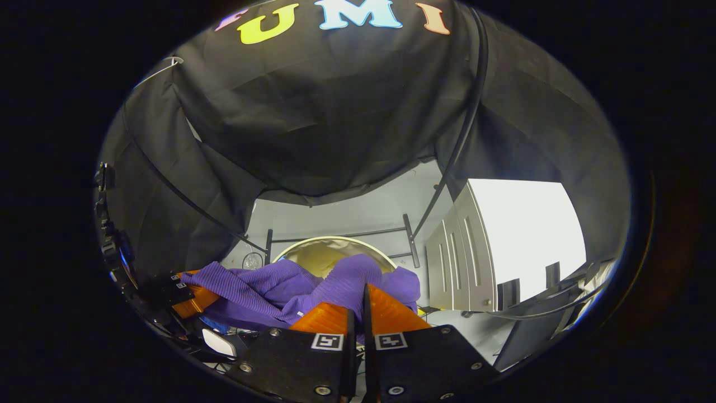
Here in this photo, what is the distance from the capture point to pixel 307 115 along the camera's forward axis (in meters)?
0.712

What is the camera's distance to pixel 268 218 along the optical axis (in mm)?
1175

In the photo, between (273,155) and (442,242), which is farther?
(273,155)

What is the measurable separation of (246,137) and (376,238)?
93.3 centimetres

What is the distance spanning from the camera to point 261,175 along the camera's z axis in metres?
0.999

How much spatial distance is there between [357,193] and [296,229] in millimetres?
498

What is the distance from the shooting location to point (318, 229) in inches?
42.49

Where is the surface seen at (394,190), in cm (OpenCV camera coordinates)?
(23.9, -11.9, 119.4)

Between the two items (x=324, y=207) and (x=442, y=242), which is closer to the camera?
(x=442, y=242)

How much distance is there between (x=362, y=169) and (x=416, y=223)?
50.4 centimetres

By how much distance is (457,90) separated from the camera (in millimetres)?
682

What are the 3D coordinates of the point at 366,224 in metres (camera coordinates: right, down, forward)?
(0.044, 0.130, 1.064)

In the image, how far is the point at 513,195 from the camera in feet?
1.222

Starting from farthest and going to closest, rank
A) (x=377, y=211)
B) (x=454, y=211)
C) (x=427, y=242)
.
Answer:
(x=377, y=211), (x=427, y=242), (x=454, y=211)

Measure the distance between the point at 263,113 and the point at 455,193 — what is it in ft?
4.085

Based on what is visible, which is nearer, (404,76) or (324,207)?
(404,76)

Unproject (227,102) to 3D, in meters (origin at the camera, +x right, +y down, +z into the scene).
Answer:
(-0.585, -0.519, 0.501)

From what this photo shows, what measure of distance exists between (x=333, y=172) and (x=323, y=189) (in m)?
0.187

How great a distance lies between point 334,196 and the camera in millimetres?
1257

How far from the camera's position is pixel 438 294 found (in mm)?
572

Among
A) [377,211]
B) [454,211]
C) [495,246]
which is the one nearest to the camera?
[495,246]

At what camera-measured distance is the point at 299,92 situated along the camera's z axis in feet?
1.960

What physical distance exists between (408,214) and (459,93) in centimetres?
89.5
